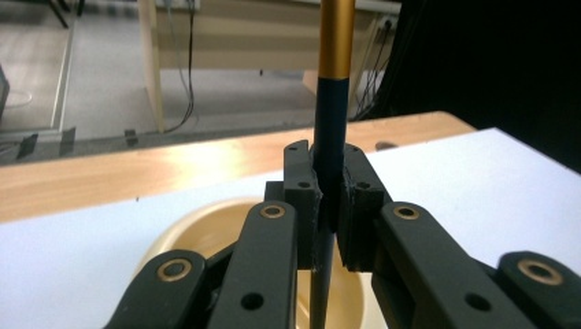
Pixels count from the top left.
Going by depth from the camera, is the spot at pixel (565, 73) the nearer one relative to the spot at pixel (362, 259)? Answer yes or no.
no
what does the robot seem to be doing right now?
holding a stick-like object over a container
what is distance of the pen @ (330, 124) to the camera
Give it in mm.
86
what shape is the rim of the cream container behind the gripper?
round
How far from the camera would you say the spot at pixel (414, 133) is (mm)?
519
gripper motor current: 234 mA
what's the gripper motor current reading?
the gripper motor current is 234 mA.
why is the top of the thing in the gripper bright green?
it isn't green, the top part is a gold or orange-brown colour.
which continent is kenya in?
kenya is in africa.
Please identify which of the spot @ (199, 229) and the spot at pixel (76, 191) is nearest the camera.
spot @ (199, 229)
